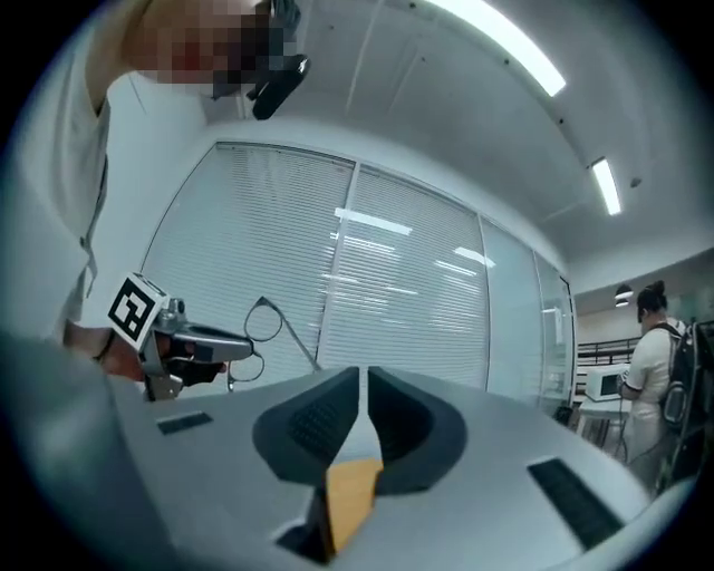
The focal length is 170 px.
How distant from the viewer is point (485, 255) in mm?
1137

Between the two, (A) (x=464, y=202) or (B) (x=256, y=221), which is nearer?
(B) (x=256, y=221)

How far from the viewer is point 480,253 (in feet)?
3.722

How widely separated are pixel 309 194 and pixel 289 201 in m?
0.120

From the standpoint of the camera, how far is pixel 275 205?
79.2cm

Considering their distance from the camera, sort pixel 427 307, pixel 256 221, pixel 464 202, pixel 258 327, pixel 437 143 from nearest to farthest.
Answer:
pixel 258 327 → pixel 256 221 → pixel 427 307 → pixel 464 202 → pixel 437 143

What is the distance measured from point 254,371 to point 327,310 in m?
0.420

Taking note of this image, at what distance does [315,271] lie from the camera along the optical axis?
0.774m

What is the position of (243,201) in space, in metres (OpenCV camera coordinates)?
(-0.622, -0.441, 0.748)

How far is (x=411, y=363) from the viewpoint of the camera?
803 mm

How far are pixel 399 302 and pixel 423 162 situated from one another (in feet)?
3.988

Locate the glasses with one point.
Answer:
[264, 322]

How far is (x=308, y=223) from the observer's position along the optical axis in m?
0.820

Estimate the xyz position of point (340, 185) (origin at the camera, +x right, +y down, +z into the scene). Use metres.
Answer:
(-0.113, -0.591, 0.931)

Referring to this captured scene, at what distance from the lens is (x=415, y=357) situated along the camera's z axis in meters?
0.816

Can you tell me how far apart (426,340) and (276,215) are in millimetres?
1035

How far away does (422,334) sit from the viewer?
85.5 centimetres

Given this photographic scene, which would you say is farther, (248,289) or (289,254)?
(289,254)
